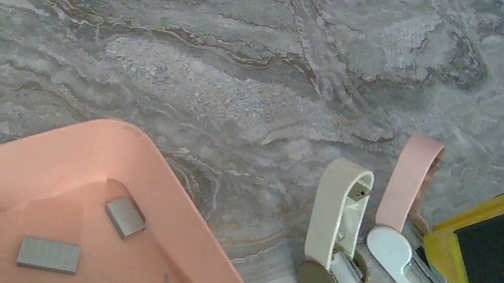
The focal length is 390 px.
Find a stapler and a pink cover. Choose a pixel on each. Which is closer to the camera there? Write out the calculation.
Stapler: pixel (337, 217), depth ≈ 17.8 cm
Pink cover: pixel (411, 179), depth ≈ 20.6 cm
Compare the depths: 17.8 < 20.6
Answer: stapler
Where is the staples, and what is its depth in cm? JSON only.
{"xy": [49, 253], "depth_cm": 17.7}
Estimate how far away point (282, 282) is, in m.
0.212
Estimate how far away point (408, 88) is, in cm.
35.1
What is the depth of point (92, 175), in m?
0.206
